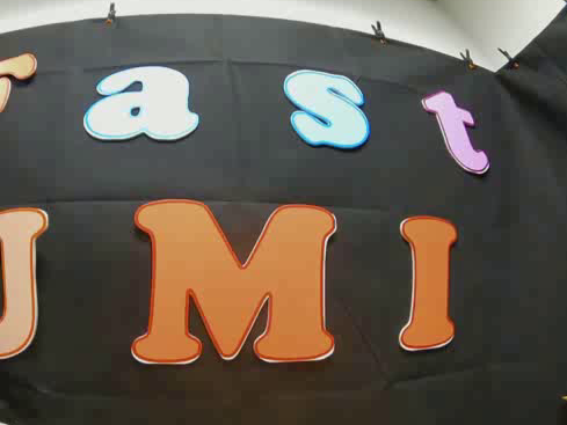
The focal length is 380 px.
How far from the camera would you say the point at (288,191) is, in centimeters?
74.2 cm

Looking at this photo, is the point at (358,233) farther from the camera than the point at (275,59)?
no

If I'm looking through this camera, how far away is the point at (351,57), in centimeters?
92.3 cm

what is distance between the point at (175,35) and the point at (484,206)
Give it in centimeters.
91.3 cm

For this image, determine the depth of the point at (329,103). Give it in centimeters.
83.9 cm

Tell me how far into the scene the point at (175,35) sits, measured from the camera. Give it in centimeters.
88.0 cm

